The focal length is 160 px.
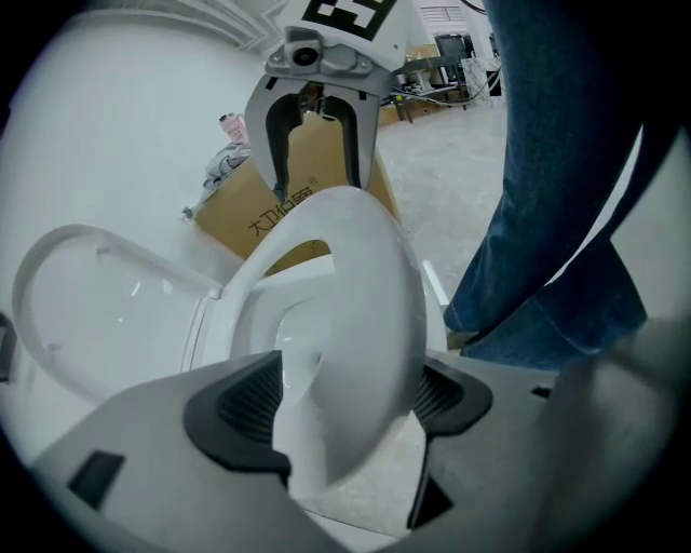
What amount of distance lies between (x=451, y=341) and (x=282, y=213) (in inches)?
30.71

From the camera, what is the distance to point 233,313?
33.0cm

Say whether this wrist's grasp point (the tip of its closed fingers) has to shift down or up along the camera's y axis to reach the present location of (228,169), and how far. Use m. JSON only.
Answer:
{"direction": "up", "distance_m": 0.426}

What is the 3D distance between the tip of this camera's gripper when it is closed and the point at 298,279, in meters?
0.232

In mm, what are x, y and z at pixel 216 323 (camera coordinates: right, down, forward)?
(-323, 126, 343)

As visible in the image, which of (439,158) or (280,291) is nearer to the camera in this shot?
(280,291)

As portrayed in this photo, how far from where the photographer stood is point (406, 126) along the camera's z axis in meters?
1.679

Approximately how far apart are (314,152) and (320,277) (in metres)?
0.415

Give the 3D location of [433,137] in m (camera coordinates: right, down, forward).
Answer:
(0.910, -1.390, 1.247)

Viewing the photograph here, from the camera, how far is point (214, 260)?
0.666 metres

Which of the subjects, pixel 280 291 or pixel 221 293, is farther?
pixel 221 293

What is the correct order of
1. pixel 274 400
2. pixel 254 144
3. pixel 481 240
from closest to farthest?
1. pixel 274 400
2. pixel 254 144
3. pixel 481 240

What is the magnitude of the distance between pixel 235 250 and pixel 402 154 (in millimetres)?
1543

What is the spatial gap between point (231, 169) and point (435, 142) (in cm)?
172.0

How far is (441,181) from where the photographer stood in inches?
34.62

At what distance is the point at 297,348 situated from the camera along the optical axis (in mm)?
440

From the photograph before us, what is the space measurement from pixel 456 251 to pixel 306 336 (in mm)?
685

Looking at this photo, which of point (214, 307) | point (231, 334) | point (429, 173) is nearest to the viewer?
point (231, 334)

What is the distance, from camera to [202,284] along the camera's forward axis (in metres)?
0.380

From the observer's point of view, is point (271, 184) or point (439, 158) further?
point (439, 158)

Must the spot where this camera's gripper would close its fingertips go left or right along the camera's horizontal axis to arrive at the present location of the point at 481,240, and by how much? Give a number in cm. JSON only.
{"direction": "right", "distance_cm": 60.1}

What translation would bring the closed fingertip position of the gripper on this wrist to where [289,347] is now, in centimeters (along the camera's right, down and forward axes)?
(-16.2, 15.6, 32.0)

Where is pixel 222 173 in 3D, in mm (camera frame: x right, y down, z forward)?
(-440, -368, 457)

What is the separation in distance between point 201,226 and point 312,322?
713mm

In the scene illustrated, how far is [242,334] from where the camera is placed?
0.335 meters

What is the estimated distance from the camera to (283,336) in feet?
1.391

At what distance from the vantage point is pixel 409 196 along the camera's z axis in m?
0.927
